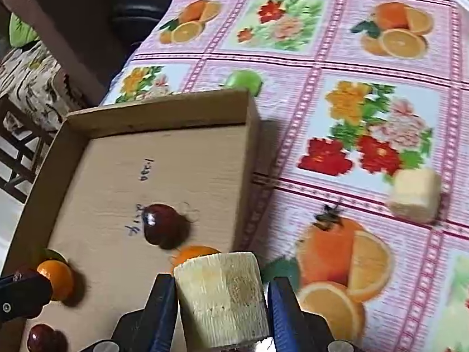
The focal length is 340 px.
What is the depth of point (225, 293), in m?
0.108
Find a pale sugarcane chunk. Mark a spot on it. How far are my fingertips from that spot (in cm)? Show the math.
Where the fingertips would meet: pixel (223, 291), depth: about 12.9 cm
Pale sugarcane chunk: pixel (218, 289), depth: about 10.9 cm
Forward = object depth - fingertip depth = 10.9 - 12.9 = -2.0 cm
Right of the fingertips: about -0.2 cm
Down from the fingertips: about -0.6 cm
Total distance = sqrt(forward^2 + right^2 + down^2) = sqrt((-2.0)^2 + (-0.2)^2 + (-0.6)^2) = 2.1 cm
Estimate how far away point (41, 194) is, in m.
0.304
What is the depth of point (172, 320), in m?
0.105
